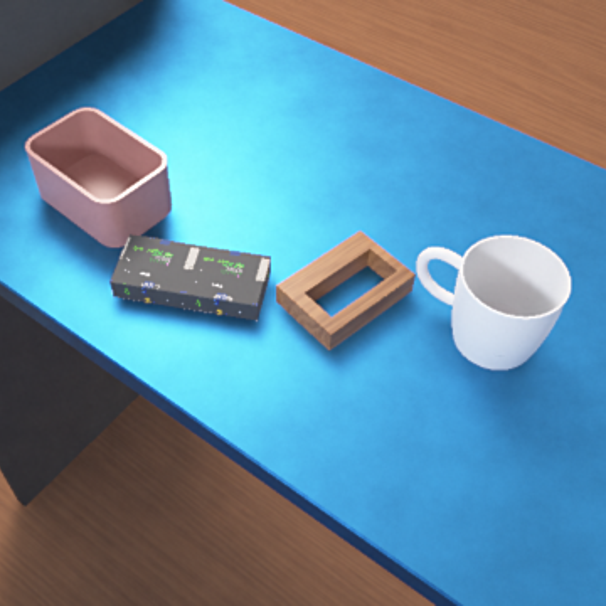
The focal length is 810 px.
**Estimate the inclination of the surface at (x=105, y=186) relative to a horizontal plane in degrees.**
0°.

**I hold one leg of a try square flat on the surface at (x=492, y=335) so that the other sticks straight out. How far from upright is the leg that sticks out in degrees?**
87°.

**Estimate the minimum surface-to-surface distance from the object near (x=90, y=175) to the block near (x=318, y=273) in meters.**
0.16 m.

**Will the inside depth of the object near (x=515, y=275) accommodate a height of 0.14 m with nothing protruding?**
No.

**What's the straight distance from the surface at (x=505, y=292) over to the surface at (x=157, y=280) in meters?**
0.32 m.

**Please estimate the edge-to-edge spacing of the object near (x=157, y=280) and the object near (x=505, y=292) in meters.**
0.14 m.

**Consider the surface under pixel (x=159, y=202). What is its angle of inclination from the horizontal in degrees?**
90°.

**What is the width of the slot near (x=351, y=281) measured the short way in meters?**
0.04 m.

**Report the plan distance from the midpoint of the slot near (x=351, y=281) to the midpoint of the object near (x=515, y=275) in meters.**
0.14 m.

